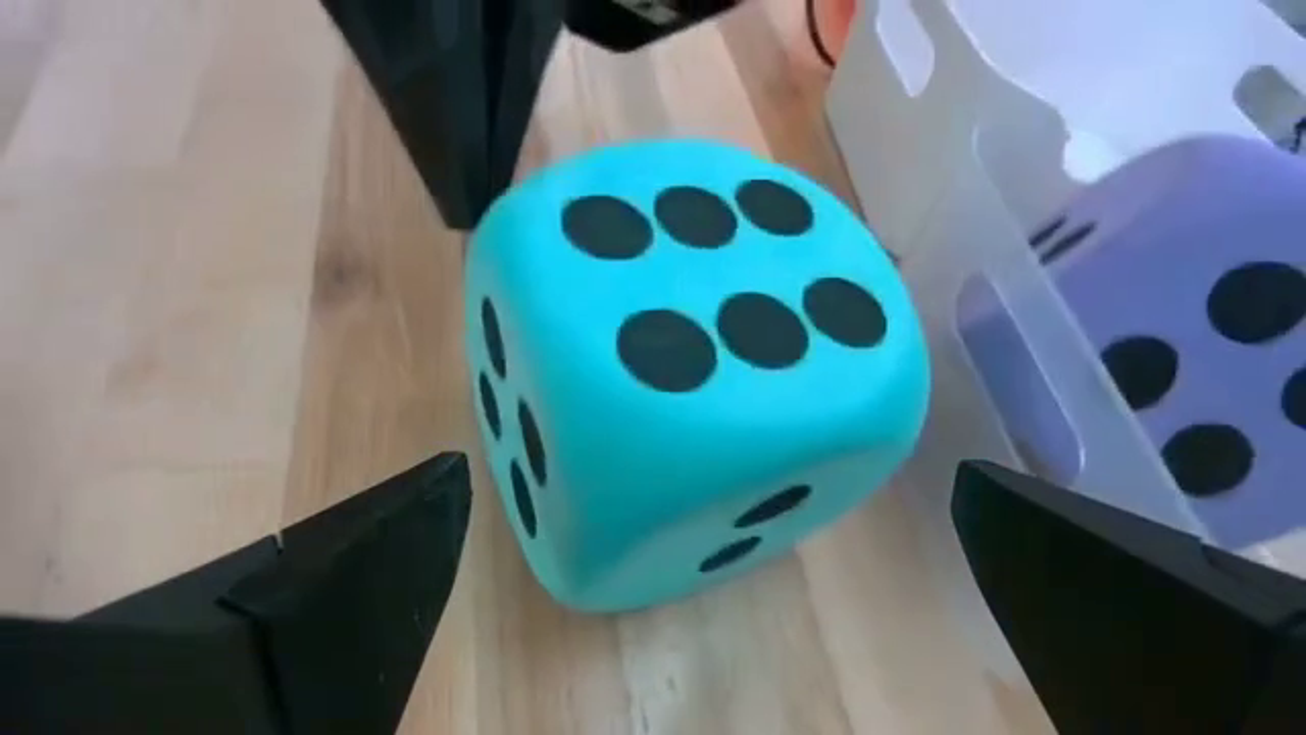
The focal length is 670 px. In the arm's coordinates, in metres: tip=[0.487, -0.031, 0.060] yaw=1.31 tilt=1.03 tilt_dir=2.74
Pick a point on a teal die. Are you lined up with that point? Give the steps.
Teal die: at (684, 368)
Where the gripper would land, going straight down: (718, 483)
Offset right in the picture: about -0.009 m
Offset up in the picture: about 0.011 m
Picture right, in the arm's axes = (cos(yaw), sin(yaw)) = (cos(1.31), sin(1.31)) = (0.258, 0.966)
Picture up, in the arm's axes = (-sin(yaw), cos(yaw)) = (-0.966, 0.258)
Move = offset right * picture right + offset up * picture up = -0.009 * (0.258, 0.966) + 0.011 * (-0.966, 0.258) = (-0.013, -0.006) m
Goal = tip + move = (0.487, -0.031) + (-0.013, -0.006) = (0.474, -0.037) m
Length of the move = sqrt((-0.013)^2 + (-0.006)^2) = 0.014 m
Lined up (within 0.02 m)? 0.014 < 0.02, so yes
